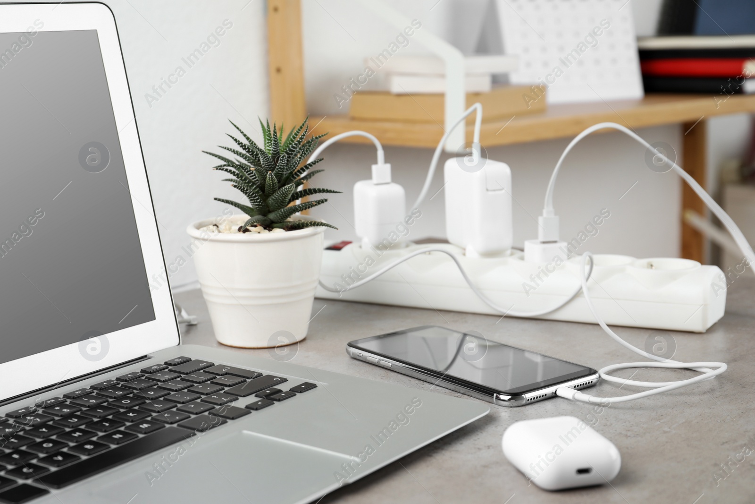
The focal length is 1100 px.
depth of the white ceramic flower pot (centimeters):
67
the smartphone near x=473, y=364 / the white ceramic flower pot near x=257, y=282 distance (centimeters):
14
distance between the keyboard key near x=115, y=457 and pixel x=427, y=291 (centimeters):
31
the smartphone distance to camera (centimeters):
62
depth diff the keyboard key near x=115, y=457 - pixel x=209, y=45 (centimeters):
-48
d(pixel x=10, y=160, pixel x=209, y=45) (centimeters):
42
